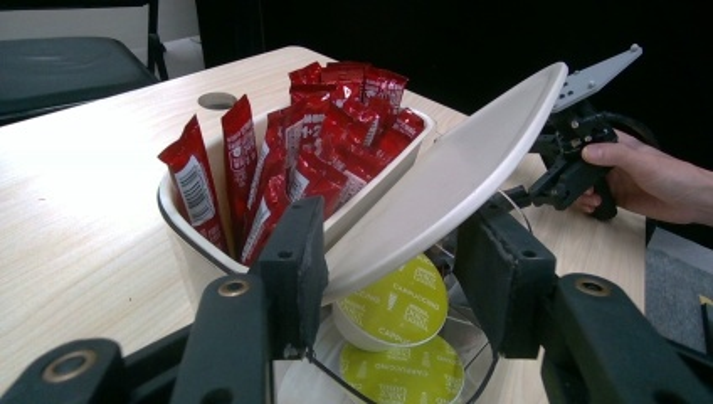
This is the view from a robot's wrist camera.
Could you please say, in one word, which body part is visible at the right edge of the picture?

Hand

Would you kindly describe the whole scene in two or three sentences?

A pale container filled with shiny red packets stands on a light wooden table, next to some round cups with yellow-green lids. A white, flat, rounded piece is tilted in front of the container, and a person's hand holds a black device on the right. Dark gripper jaws fill the foreground, and part of a dark chair shows at the upper left.

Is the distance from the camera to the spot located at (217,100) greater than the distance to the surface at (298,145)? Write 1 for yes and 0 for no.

1

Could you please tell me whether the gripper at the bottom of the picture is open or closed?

It is open.

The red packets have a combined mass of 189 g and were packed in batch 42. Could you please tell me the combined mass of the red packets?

189 g

